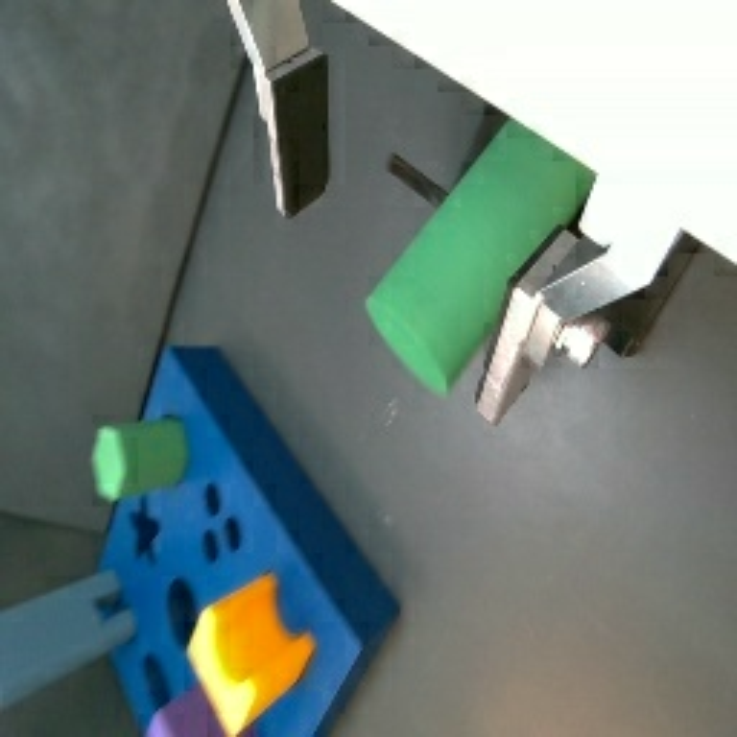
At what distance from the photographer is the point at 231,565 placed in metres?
0.319

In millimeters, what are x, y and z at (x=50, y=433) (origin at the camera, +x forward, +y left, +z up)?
(454, 314, -47)

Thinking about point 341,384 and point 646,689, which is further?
point 341,384

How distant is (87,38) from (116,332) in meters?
0.186

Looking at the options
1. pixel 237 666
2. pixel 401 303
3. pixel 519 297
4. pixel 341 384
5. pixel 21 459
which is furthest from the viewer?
pixel 21 459

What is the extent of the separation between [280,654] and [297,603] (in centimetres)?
2.6

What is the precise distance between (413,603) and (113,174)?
0.352 metres

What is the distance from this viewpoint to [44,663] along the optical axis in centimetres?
33.5

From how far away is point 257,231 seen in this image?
1.206ft

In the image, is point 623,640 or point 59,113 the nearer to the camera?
point 623,640

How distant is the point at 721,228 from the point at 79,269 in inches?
18.06

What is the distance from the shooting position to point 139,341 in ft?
1.426

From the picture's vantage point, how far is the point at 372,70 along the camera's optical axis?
304 millimetres

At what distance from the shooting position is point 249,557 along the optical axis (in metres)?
0.310

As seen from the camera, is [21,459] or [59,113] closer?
[59,113]

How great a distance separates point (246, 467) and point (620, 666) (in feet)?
0.777

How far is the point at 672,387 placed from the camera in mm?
215

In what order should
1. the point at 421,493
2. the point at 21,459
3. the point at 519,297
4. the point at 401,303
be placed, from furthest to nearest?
the point at 21,459 > the point at 421,493 > the point at 401,303 > the point at 519,297

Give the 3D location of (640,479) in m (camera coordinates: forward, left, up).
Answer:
(0.223, -0.140, -0.040)

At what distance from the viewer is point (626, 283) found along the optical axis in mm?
89

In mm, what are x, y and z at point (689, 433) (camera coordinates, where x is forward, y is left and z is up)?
(212, -157, -22)

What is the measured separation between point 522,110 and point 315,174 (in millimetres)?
84

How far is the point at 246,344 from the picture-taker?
1.239 feet
